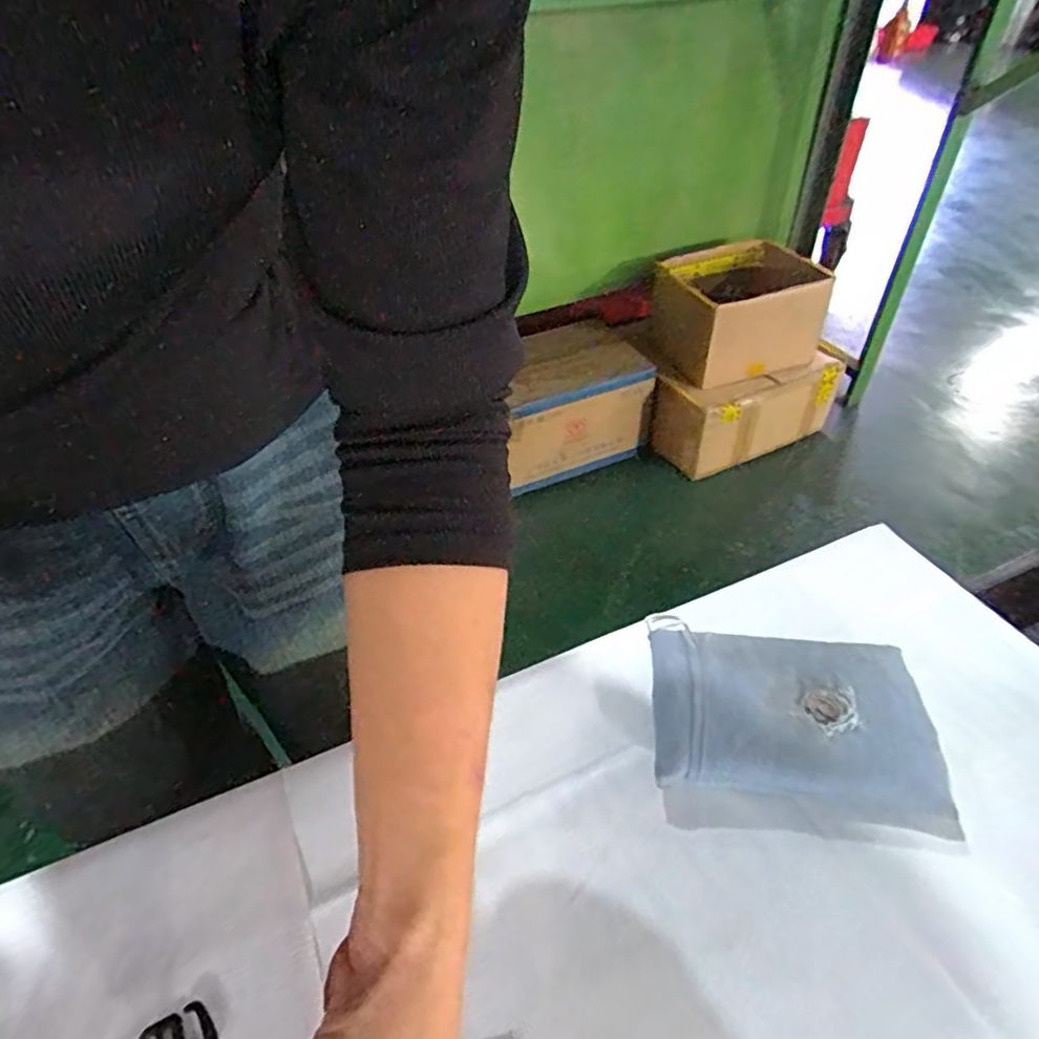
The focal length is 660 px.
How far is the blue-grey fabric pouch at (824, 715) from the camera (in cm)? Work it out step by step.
Endpoints: (652, 719), (937, 739)
Physical size ≈ 17.7 cm
Apparent size = sqrt((937 - 652)^2 + (739 - 719)^2) = 286 px
Distance = focal length * physical size / apparent size = 660 * 17.7 / 286 = 40.8 cm
